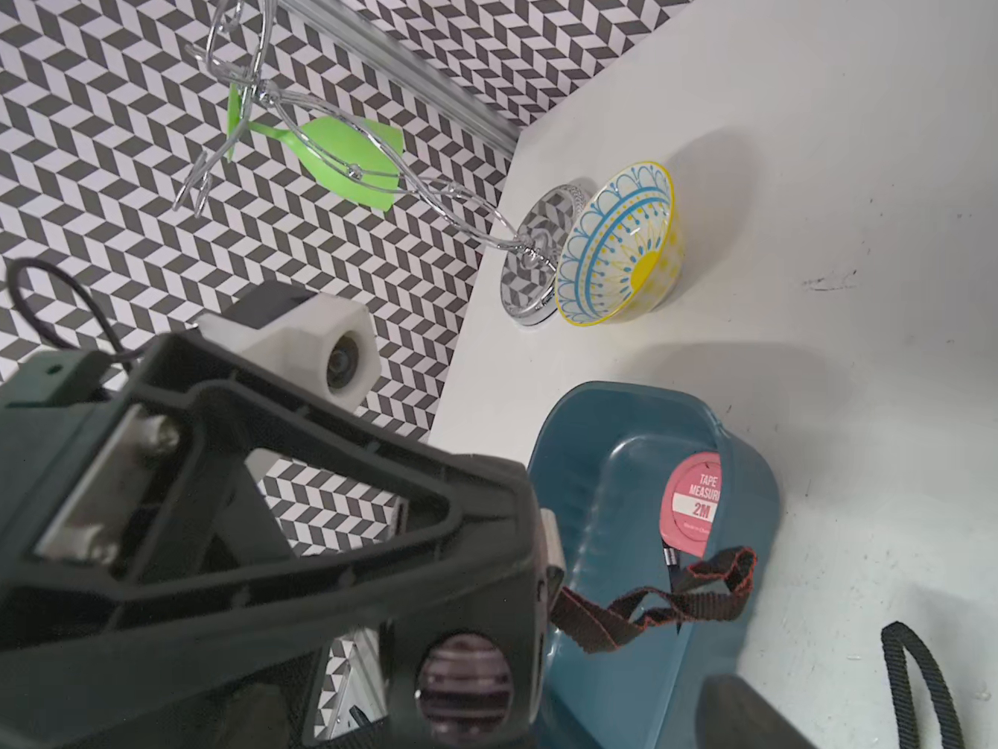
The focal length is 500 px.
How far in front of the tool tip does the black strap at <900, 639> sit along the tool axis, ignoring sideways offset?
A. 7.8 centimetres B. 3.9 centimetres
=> A.
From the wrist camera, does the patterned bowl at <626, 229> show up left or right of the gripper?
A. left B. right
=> B.
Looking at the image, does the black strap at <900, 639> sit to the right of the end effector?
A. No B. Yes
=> B.
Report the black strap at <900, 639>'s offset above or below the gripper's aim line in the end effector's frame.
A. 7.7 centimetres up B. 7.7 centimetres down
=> B.
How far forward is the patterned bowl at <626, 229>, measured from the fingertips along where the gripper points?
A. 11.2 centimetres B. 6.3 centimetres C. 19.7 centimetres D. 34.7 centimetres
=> D.
